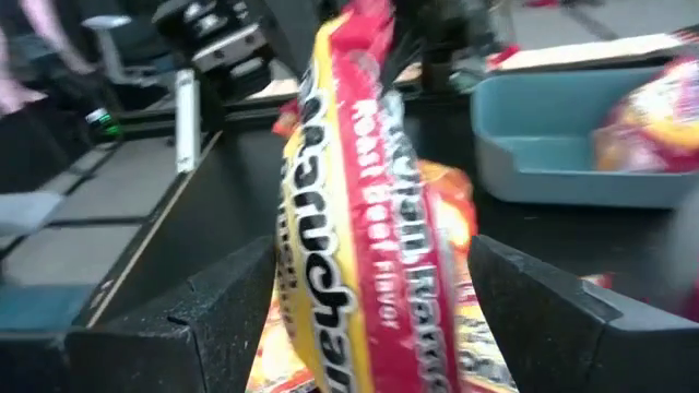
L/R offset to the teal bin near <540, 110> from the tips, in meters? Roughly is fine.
I'd say 0.20 meters right.
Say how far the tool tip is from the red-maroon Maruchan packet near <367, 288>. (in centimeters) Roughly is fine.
2 centimeters.
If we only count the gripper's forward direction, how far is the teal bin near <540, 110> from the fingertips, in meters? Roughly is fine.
Roughly 0.32 meters ahead of the tips.
